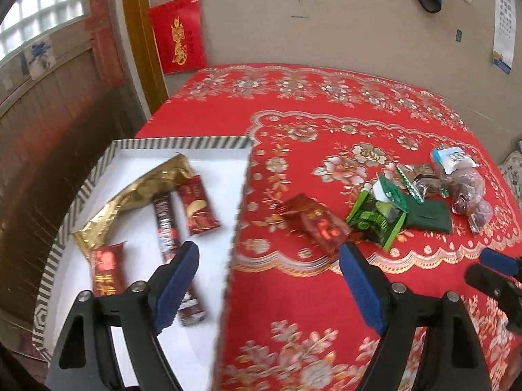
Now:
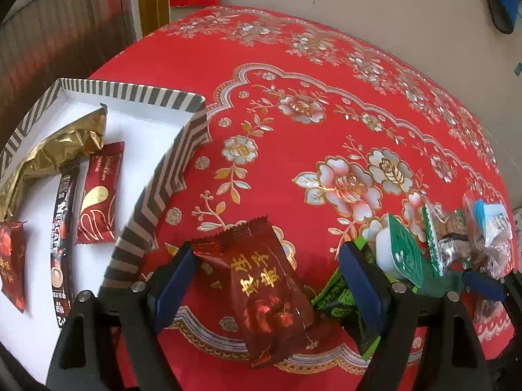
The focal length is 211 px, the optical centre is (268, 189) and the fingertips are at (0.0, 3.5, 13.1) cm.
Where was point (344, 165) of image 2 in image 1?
[338, 158]
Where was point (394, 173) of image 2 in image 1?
[371, 155]
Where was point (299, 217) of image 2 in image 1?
[322, 190]
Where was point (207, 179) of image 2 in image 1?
[264, 184]
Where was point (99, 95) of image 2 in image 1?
[158, 149]
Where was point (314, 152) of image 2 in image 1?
[318, 156]
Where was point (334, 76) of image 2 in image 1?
[315, 105]
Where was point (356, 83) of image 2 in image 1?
[332, 105]
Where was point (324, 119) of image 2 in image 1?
[318, 136]
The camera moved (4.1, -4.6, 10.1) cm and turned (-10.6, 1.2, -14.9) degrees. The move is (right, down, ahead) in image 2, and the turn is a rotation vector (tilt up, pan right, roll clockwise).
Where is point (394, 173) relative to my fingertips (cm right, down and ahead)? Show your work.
Same point in image 1: (371, 155)
Lens distortion: large, but it mostly cancels out here
Without the rotation = (371, 155) rotated by (10.6, -1.2, 14.9) degrees = (380, 143)
Parallax in y = 143 - 173 = -30 px
Pixels from centre = 143 - 189 = -46 px
Depth = (focal length × move down - pixels from centre × move ahead) / parallax = (211 × (-4.6) - (-46) × 10.1) / (-30) = (-970.6 - (-464.6)) / (-30) = -506 / (-30) = 16.9 cm
Right of the camera ≈ 11.6 cm
Down from the camera ≈ -1.5 cm
Offset = (right, down, depth) - fingertips = (11.6, -1.5, 16.9) - (0.0, 3.5, 13.1) = (11.6, -5.0, 3.8) cm
Between the fingers? no
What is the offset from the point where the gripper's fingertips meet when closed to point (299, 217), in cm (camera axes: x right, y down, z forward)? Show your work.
Same point in image 1: (322, 190)
Lens distortion: small
Without the rotation = (322, 190) rotated by (10.6, -1.2, 14.9) degrees = (321, 165)
Parallax in y = 165 - 217 = -52 px
Pixels from centre = 165 - 189 = -24 px
Depth = (focal length × move down - pixels from centre × move ahead) / parallax = (211 × (-4.6) - (-24) × 10.1) / (-52) = (-970.6 - (-242.4)) / (-52) = -728.2 / (-52) = 14.0 cm
Right of the camera = (x - centre x) × depth / focal length = (299 - 268) × 14.0 / 211 = 2.1 cm
Down from the camera = (y - centre y) × depth / focal length = (217 - 189) × 14.0 / 211 = 1.9 cm
Offset = (right, down, depth) - fingertips = (2.1, 1.9, 14.0) - (0.0, 3.5, 13.1) = (2.1, -1.6, 0.9) cm
Between the fingers? maybe
